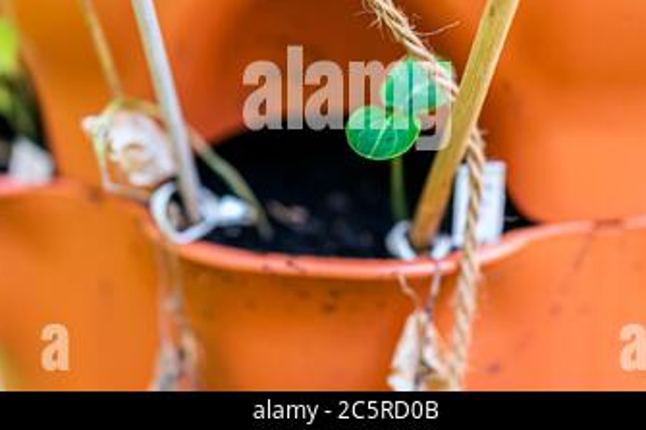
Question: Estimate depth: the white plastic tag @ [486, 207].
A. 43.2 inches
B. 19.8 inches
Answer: B

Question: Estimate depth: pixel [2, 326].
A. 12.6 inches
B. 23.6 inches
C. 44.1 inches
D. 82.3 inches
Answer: B

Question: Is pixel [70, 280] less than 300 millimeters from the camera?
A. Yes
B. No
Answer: B

